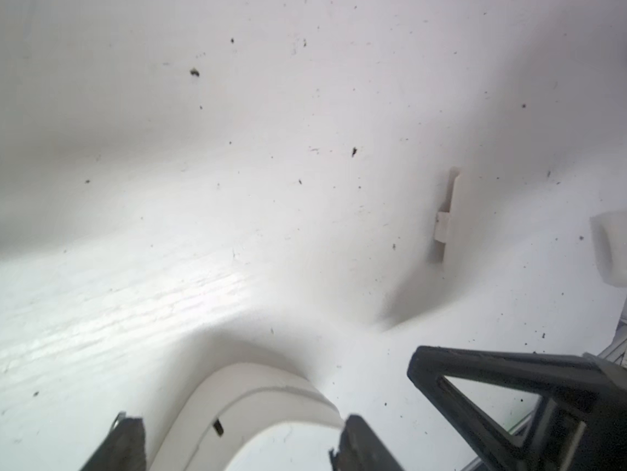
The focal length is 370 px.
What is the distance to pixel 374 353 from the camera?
24.4cm

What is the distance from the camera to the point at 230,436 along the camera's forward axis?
5.58 inches

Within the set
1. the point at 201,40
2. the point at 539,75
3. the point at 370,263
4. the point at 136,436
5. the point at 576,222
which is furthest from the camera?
the point at 576,222

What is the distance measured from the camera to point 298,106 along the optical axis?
0.499 feet

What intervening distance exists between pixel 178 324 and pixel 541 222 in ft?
0.989

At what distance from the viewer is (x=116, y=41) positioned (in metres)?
0.103

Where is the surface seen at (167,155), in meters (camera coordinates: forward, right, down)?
(0.123, -0.052, -0.027)

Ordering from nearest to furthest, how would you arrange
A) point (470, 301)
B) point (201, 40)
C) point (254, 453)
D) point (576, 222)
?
point (201, 40), point (254, 453), point (470, 301), point (576, 222)

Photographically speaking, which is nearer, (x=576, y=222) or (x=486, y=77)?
(x=486, y=77)

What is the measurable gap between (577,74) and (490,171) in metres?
0.102

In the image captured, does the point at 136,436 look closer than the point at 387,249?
Yes

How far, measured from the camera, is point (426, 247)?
0.796 ft

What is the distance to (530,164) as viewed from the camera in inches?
11.57

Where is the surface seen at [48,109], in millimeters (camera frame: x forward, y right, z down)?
(96, -79, -35)

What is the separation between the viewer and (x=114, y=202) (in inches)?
4.58

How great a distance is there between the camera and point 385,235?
21.3 centimetres

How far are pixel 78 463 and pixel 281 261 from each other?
0.380 feet

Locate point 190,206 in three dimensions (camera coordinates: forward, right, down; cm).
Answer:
(13.5, -4.8, -1.0)

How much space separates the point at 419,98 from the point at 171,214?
0.136 metres

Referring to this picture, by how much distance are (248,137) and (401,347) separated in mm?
179

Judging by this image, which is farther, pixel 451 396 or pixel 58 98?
pixel 451 396

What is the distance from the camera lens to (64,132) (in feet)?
0.330
